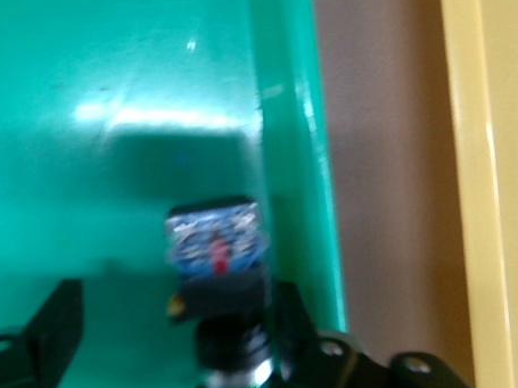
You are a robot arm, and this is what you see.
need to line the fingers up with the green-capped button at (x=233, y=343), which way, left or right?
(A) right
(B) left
A

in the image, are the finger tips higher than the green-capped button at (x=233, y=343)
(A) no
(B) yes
B

